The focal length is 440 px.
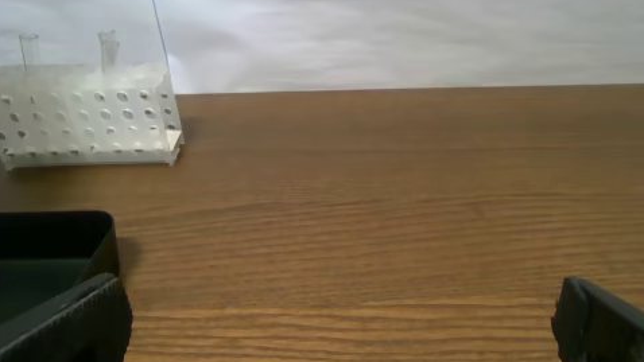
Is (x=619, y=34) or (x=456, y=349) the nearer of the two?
(x=456, y=349)

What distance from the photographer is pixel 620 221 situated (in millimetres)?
374

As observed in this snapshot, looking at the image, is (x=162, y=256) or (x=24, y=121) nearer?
(x=162, y=256)

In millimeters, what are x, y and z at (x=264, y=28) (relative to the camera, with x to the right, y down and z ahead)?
(-76, -203, 585)

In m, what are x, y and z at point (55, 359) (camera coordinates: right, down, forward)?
(-0.045, 0.031, 0.078)

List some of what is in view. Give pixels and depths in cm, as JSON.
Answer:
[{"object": "translucent white rack", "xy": [81, 116], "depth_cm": 45.3}]

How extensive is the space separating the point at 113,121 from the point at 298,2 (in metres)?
0.27

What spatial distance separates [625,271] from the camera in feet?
1.07

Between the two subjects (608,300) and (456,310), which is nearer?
(608,300)

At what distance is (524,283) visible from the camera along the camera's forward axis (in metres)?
0.32

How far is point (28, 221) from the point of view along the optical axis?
346 mm

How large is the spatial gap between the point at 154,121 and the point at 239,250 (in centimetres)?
18.4

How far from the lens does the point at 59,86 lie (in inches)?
17.35

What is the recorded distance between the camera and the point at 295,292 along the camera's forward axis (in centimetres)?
32.4

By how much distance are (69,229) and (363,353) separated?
24.1cm

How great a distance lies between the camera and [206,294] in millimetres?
326

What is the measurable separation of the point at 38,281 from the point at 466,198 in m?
0.36

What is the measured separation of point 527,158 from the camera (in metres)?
0.46
